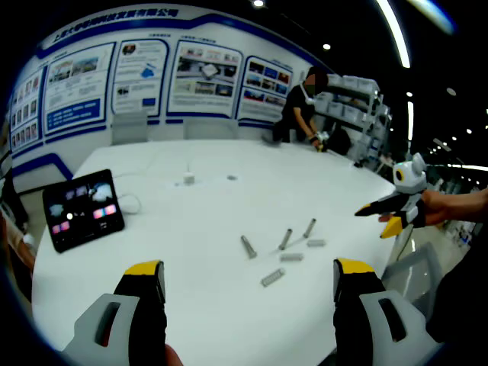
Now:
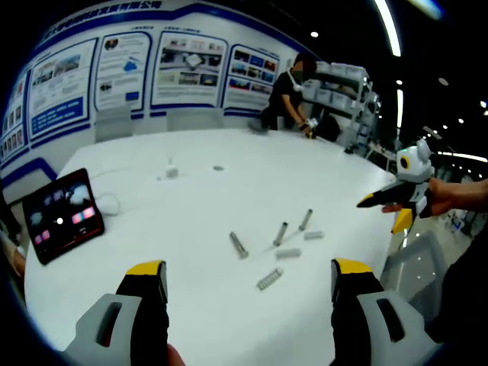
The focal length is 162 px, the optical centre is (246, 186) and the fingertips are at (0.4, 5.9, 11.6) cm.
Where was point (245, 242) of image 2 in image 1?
[254, 244]
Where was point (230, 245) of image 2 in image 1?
[240, 246]
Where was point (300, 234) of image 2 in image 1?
[304, 241]
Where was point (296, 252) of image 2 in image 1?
[298, 256]
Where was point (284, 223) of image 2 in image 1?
[288, 230]
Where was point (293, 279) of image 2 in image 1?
[296, 280]
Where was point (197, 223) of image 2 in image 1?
[211, 225]
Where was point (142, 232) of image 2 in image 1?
[160, 231]
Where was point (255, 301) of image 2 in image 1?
[258, 299]
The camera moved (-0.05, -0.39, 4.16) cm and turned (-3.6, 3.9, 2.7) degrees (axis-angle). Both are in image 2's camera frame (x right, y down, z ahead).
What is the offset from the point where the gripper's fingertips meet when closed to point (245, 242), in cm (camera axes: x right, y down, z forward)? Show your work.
Same point in image 1: (254, 244)
Lens distortion: small
Without the rotation = (254, 244) rotated by (3.6, -3.9, -2.7) degrees = (245, 233)
Shift in y = 233 - 242 = -9 px, too small to triangulate
Depth ≈ 30.9 cm
Right of the camera ≈ -0.2 cm
Down from the camera ≈ 11.1 cm
Offset = (right, down, depth) - fingertips = (-0.2, 11.1, 30.9) - (0.4, 5.9, 11.6) = (-0.6, 5.2, 19.3) cm
If I closed now, would that point be between the fingertips? no
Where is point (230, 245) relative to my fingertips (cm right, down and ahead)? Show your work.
Same point in image 1: (240, 246)
Lens distortion: too large to triangulate
Depth ≈ 29.6 cm
Right of the camera ≈ -3.1 cm
Down from the camera ≈ 11.2 cm
Offset = (right, down, depth) - fingertips = (-3.1, 11.2, 29.6) - (0.4, 5.9, 11.6) = (-3.5, 5.3, 18.0) cm
If I closed now, would that point be between the fingertips? no
